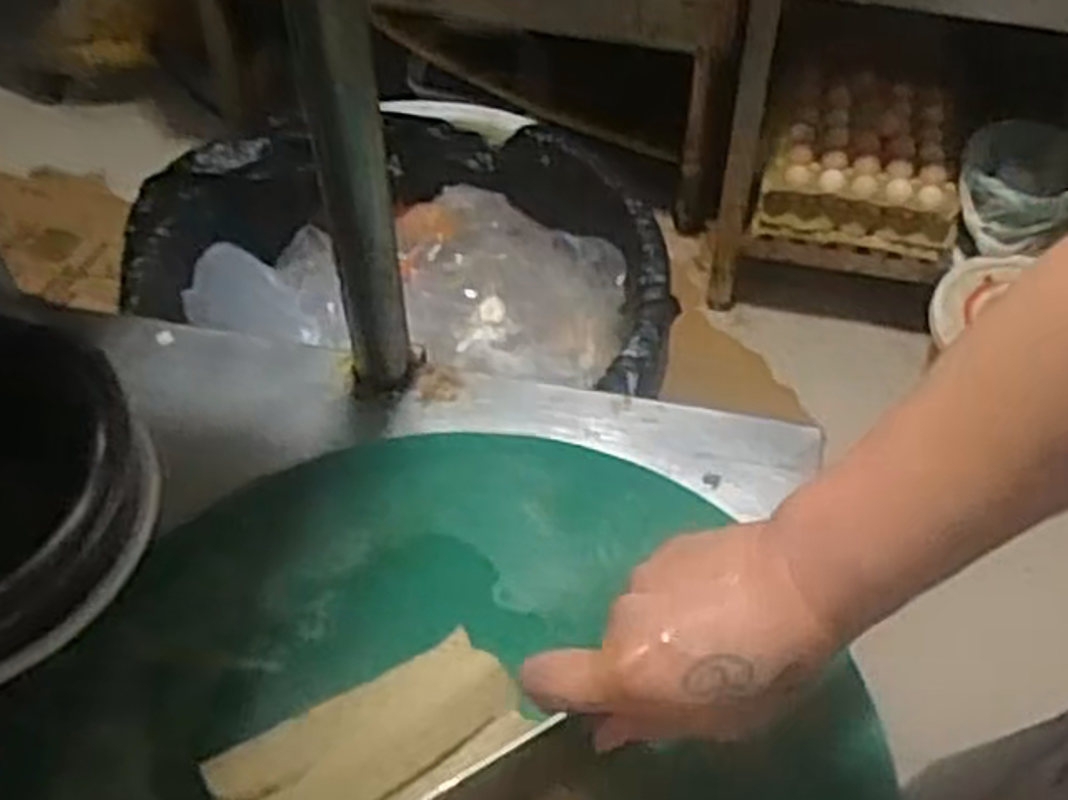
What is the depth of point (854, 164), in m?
1.727
